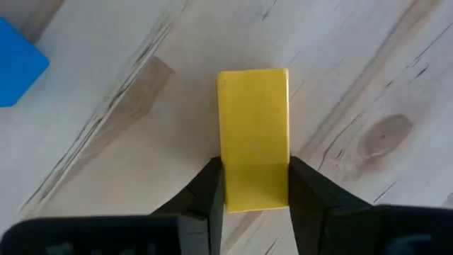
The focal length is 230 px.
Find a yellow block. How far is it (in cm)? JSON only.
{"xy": [252, 89], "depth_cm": 9.1}
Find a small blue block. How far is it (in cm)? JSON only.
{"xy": [24, 63], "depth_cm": 9.1}
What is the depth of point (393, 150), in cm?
10.8
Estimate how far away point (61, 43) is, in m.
0.098
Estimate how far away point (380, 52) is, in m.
0.101
